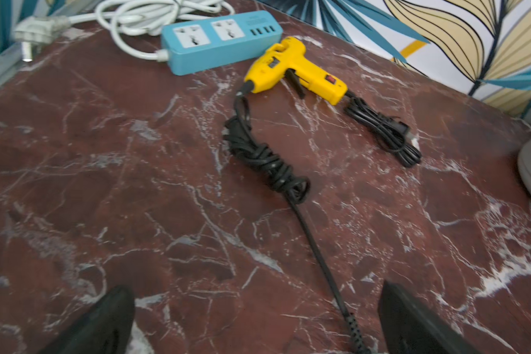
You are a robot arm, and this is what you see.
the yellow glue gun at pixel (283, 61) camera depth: 13.2 inches
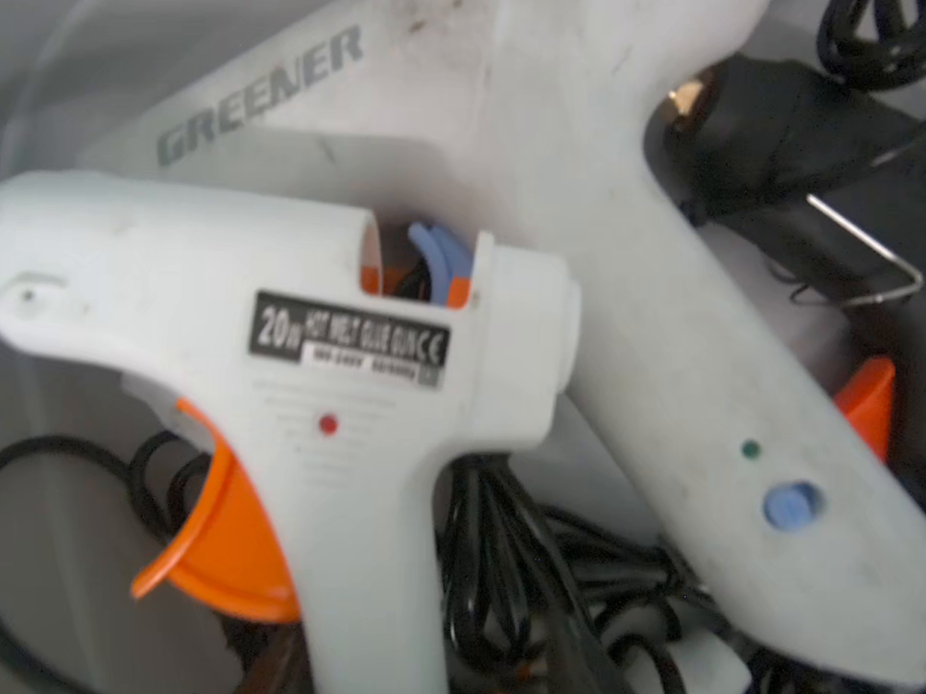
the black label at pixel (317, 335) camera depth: 2.8 inches
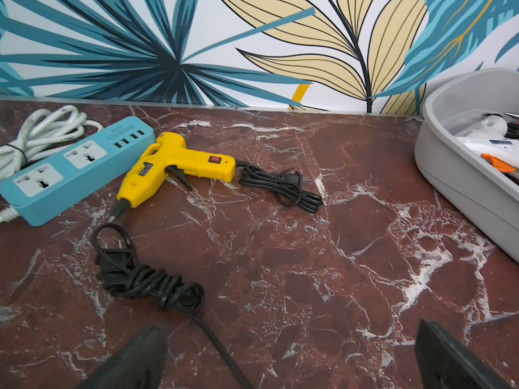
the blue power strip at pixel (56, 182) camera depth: 11.2 inches
